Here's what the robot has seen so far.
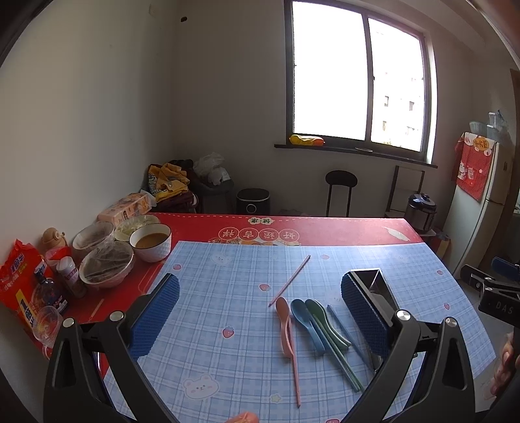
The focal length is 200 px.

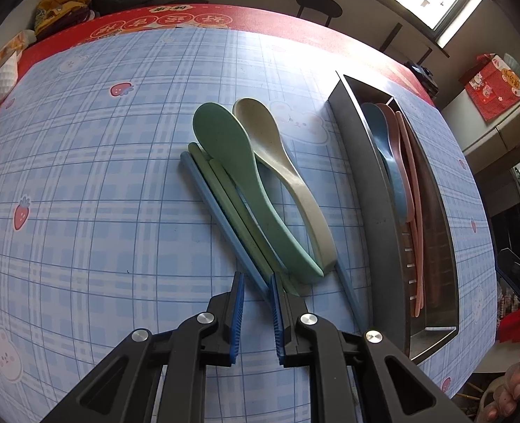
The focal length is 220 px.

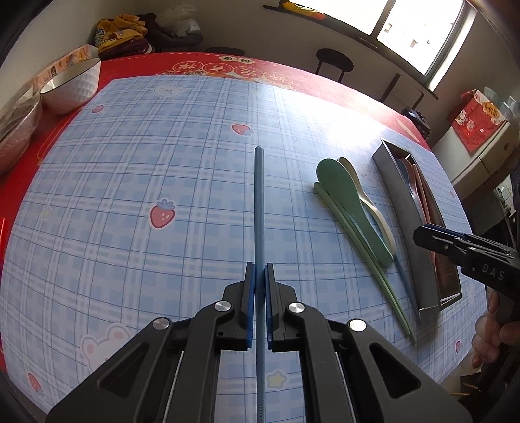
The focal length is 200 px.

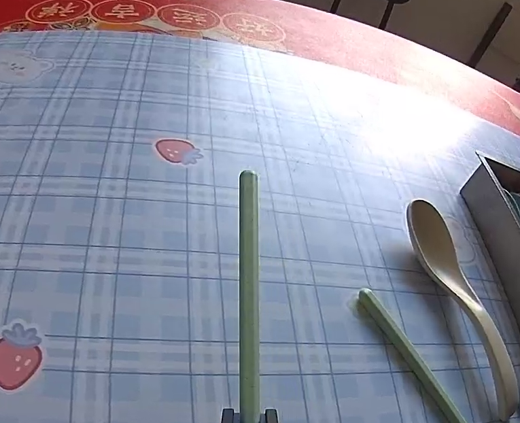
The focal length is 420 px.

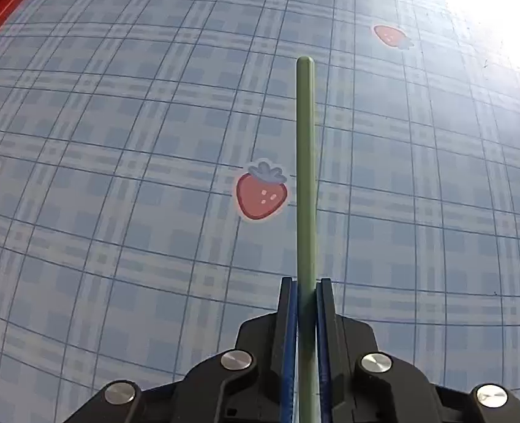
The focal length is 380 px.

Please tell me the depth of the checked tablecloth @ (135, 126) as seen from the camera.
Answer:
Close to 192 mm.
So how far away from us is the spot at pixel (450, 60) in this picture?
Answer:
Around 232 mm.
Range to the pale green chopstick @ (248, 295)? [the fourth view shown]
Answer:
Close to 136 mm.
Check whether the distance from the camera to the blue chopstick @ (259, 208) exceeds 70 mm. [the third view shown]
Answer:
yep
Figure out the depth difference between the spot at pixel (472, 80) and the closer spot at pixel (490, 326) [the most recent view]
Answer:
The spot at pixel (472, 80) is farther by 70 mm.
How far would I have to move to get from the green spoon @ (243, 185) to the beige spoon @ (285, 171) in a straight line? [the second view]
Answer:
Best guess: 32 mm.
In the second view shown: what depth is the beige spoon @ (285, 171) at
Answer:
Approximately 148 mm.
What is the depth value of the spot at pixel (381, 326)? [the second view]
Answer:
Somewhere near 127 mm.
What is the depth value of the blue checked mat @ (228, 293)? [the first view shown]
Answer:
The camera is 474 mm from the blue checked mat @ (228, 293).
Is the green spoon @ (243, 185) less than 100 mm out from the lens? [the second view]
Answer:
nope
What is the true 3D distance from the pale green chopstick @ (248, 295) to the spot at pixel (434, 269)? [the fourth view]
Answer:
Looks like 151 mm.
